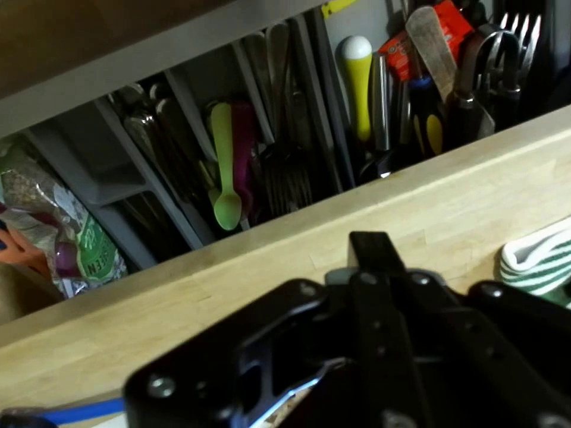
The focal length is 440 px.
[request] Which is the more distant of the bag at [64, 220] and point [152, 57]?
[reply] bag at [64, 220]
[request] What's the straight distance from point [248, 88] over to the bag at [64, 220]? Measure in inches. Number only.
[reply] 8.2
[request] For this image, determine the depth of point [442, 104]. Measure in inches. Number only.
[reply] 17.0
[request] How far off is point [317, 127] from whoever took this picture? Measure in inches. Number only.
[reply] 17.8
